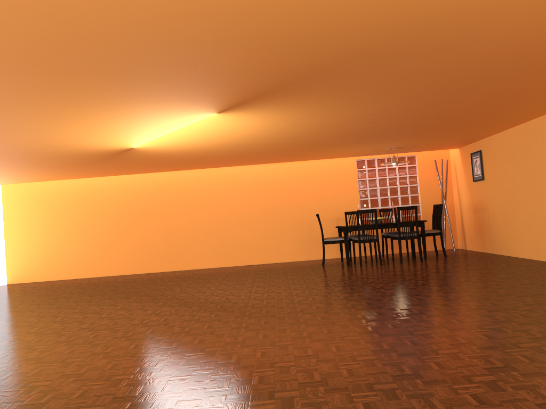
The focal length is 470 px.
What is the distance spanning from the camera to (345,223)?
786cm

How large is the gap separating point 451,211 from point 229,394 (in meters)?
7.17

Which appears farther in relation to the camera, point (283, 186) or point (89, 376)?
point (283, 186)

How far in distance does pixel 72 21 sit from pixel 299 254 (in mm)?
6587

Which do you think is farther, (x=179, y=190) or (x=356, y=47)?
(x=179, y=190)

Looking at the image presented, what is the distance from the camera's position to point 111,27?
7.33 feet

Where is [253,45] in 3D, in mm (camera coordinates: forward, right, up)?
(2604, -110, 877)

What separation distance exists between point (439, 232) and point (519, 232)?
46.3 inches

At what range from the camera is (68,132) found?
14.5 ft

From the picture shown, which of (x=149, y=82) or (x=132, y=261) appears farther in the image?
(x=132, y=261)

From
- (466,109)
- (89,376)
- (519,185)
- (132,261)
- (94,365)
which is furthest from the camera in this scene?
(132,261)

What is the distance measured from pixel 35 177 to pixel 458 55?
21.4 ft

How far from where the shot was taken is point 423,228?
696 centimetres

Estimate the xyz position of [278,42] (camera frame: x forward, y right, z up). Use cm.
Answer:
(259, 3, 89)

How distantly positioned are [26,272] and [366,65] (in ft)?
24.6

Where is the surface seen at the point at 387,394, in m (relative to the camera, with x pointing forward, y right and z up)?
(1.93, 0.47, -0.77)

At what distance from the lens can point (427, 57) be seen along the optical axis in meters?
3.05

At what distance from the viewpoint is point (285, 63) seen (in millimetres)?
2947

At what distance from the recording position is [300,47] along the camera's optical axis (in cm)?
268

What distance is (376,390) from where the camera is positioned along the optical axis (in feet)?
6.50

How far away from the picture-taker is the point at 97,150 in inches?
216

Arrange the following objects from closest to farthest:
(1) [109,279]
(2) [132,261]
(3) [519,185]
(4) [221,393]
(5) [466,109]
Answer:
(4) [221,393]
(5) [466,109]
(3) [519,185]
(1) [109,279]
(2) [132,261]

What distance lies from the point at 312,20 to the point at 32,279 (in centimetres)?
779
